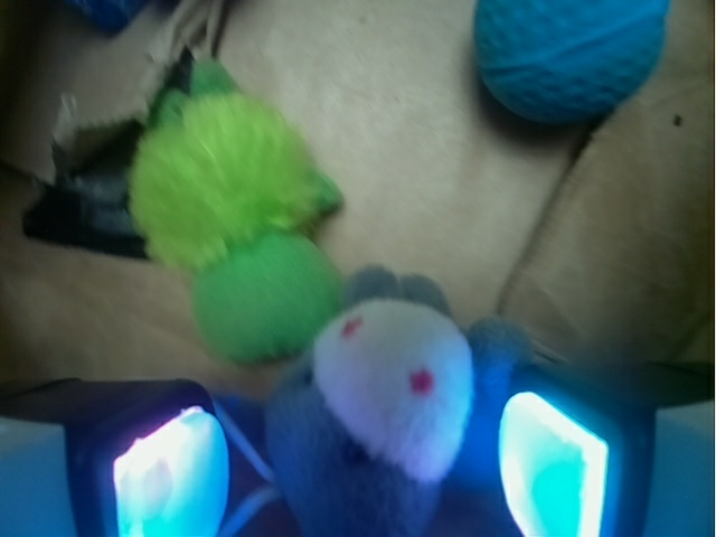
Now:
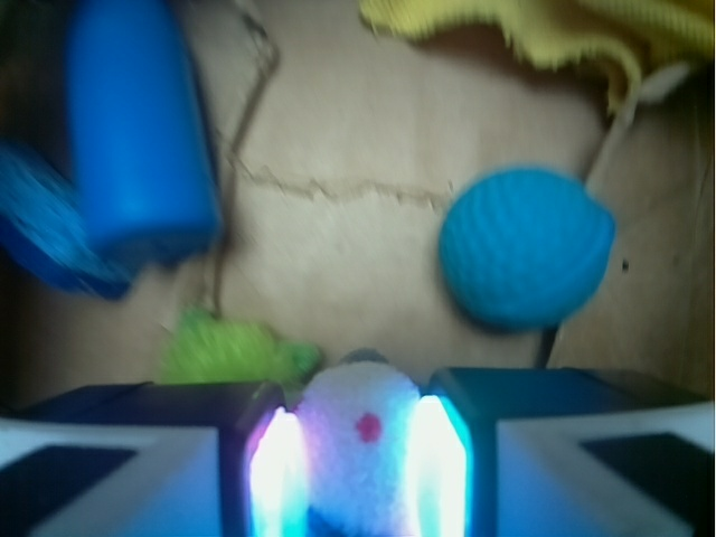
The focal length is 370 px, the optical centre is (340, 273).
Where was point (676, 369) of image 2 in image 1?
[706, 253]
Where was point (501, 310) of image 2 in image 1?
[535, 61]
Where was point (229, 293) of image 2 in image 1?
[230, 49]
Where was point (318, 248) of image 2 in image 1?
[338, 14]
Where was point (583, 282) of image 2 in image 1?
[635, 40]
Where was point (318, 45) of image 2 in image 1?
out of view
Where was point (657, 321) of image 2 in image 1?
[697, 192]
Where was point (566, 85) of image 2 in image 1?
out of view
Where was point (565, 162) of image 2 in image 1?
out of view
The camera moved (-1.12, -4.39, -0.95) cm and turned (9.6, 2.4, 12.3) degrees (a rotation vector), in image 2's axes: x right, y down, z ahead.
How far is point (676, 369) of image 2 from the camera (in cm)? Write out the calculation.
Same point in image 1: (706, 253)
Lens distortion: too large to triangulate
Estimated depth: about 11.3 cm
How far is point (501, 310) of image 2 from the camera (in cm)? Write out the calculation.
Same point in image 1: (535, 61)
Lens distortion: too large to triangulate
Estimated depth: about 8.4 cm
